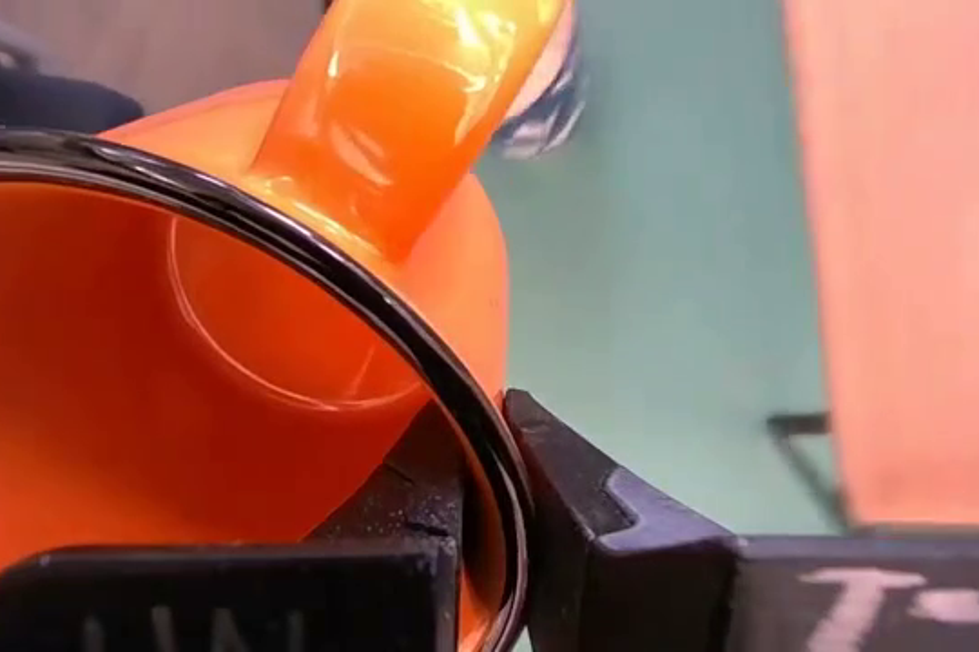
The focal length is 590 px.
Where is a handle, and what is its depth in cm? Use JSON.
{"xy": [414, 69], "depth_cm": 8.9}
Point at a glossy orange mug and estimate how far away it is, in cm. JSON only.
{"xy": [180, 299], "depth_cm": 13.7}
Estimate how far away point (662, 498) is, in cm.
6.7
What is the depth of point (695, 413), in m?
0.317
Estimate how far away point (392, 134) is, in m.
0.088
